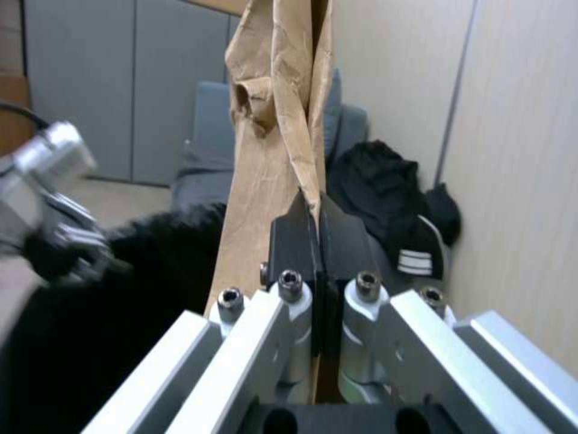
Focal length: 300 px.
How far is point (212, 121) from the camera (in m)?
1.79
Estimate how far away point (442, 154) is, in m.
0.91
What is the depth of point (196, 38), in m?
1.69
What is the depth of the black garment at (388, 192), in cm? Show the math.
True size ≈ 47.3 cm
Edges: (350, 150), (442, 252)
Size in pixels = √((442 - 350)² + (252 - 150)²) = 137 px
Depth = focal length × true size / size in pixels = 300 × 47.3 / 137 = 103.6 cm
